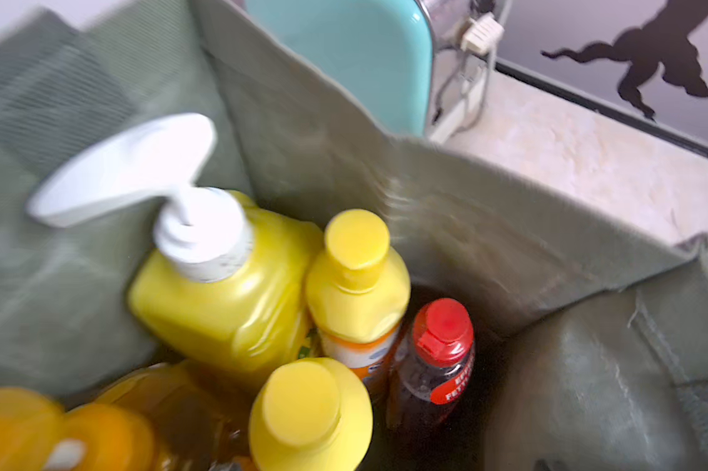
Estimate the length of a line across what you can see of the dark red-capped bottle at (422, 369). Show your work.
True span ≈ 4.1 cm
Edge pixels: (395, 356), (463, 390)
Apparent span = √((463 - 395)² + (390 - 356)²) = 76 px
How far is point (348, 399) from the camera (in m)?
0.176
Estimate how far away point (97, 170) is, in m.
0.128
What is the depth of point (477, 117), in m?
0.538
